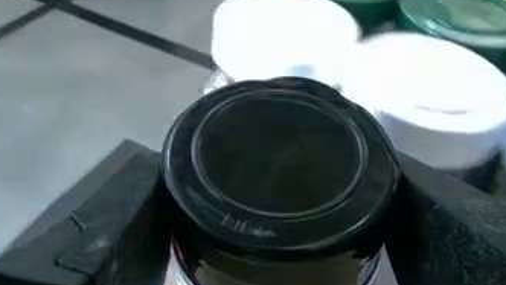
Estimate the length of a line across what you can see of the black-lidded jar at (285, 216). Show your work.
Physical size ≈ 3.6 cm
Edge pixels: (172, 219), (382, 214)
Size in pixels = √((382 - 172)² + (219 - 214)²) = 210 px
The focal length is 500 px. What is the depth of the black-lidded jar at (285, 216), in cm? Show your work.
Distance = focal length · physical size / size in pixels = 500 · 3.6 / 210 = 8.6 cm
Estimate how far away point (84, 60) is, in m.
1.76
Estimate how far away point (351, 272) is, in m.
0.08
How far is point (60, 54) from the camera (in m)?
1.79
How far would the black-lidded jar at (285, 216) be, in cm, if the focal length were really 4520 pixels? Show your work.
Distance = focal length · physical size / size in pixels = 4520 · 3.6 / 210 = 77.5 cm
